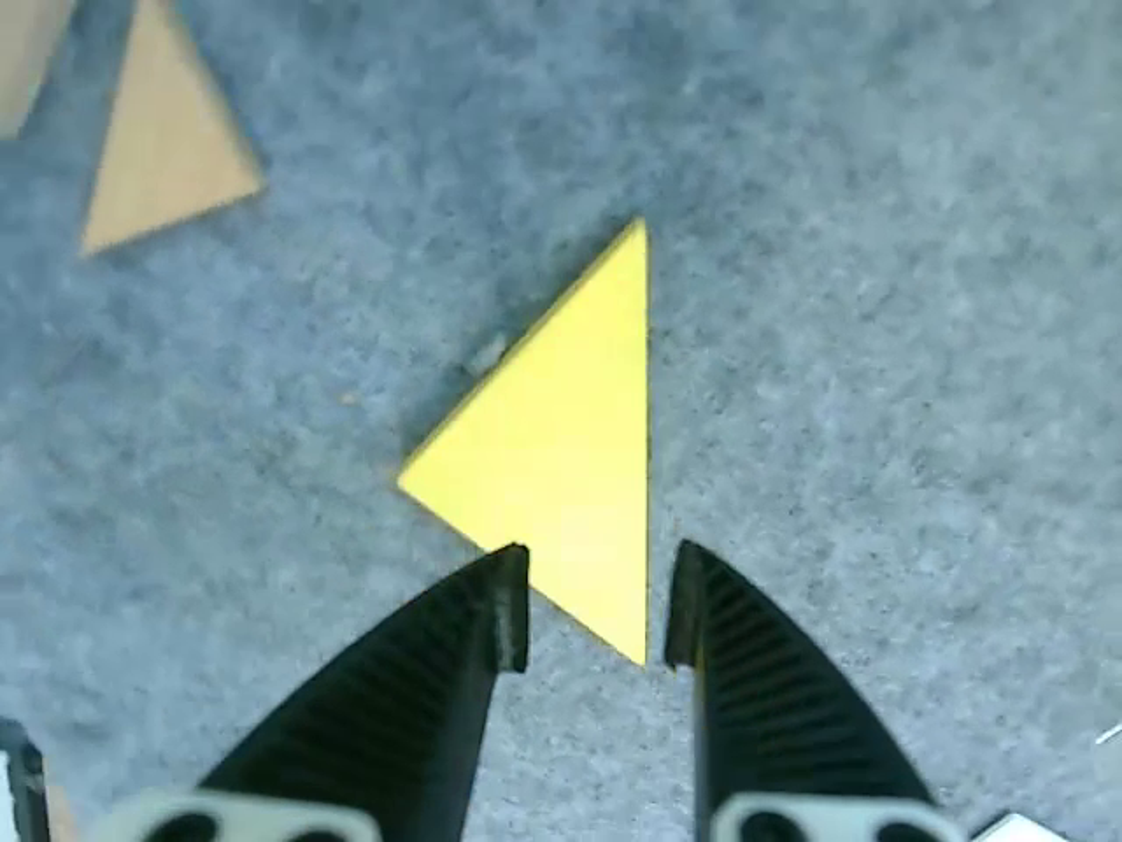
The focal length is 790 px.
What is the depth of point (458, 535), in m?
0.172
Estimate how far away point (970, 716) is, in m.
0.192
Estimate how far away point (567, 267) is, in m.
0.149
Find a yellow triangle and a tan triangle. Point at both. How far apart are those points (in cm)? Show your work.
Yellow triangle: at (561, 423), depth ≈ 15.2 cm
Tan triangle: at (160, 142), depth ≈ 13.2 cm
Gap across the image ≈ 8.1 cm
Depth gap = 15.2 - 13.2 = 2.0 cm
Total distance = sqrt(gap across the image^2 + depth gap^2) = sqrt(8.1^2 + 2.0^2) = 8.3 cm
